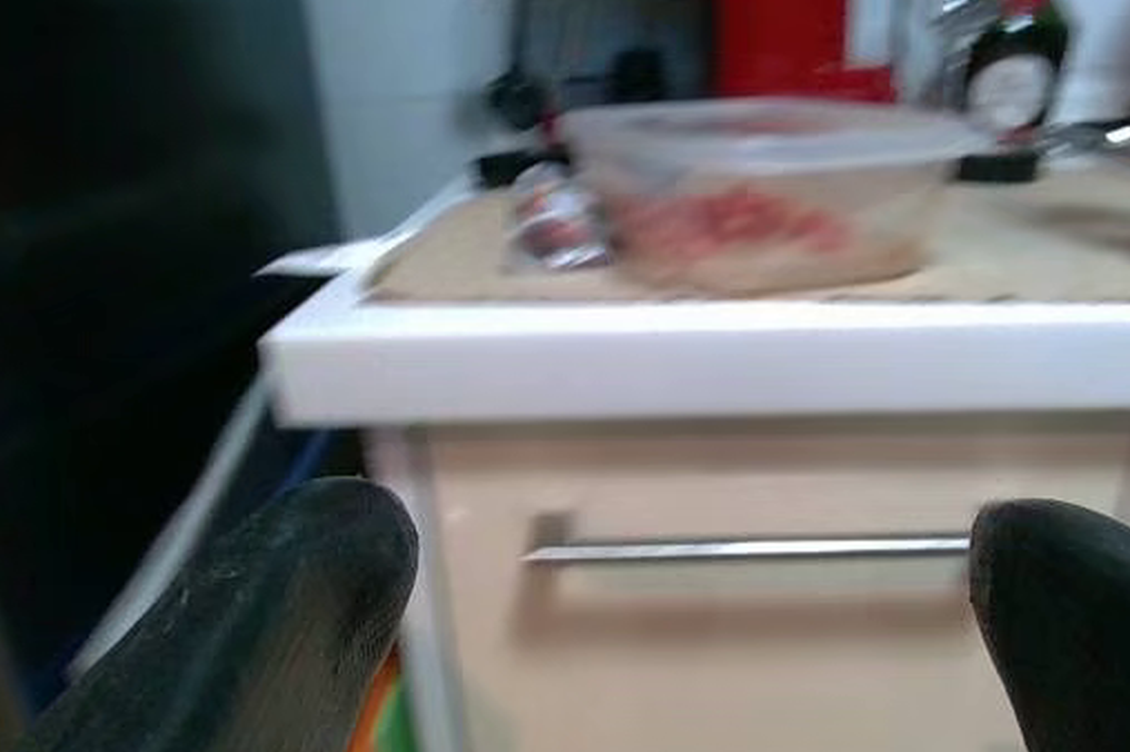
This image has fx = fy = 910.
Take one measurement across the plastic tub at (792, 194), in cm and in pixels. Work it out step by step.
Real size ≈ 13.8 cm
Opposite edges: (605, 203), (945, 188)
Apparent size = √((945 - 605)² + (203 - 188)²) = 340 px
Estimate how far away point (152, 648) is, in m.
0.065
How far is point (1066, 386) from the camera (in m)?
0.341
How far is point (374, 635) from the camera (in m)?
0.094
